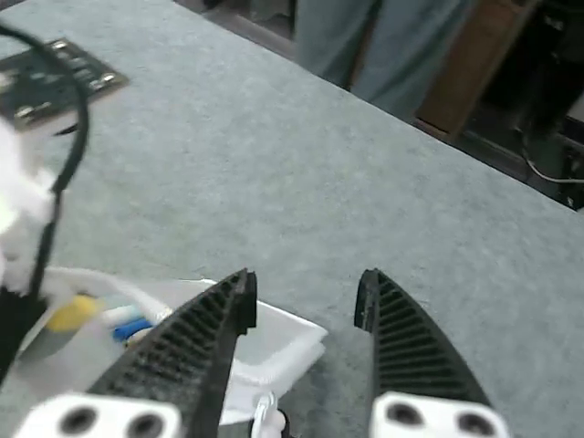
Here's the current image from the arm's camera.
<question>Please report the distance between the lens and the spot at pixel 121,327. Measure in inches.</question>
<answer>I'd estimate 10.1 inches.</answer>
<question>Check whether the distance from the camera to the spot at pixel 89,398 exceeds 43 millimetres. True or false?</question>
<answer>True</answer>
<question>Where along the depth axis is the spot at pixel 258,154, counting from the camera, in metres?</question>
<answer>That's 0.449 metres.</answer>
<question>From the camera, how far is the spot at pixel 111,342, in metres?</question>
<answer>Maybe 0.251 metres.</answer>
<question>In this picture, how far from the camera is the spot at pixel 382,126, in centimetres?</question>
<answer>Looks like 48.7 centimetres.</answer>
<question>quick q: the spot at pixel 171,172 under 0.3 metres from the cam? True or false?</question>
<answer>False</answer>
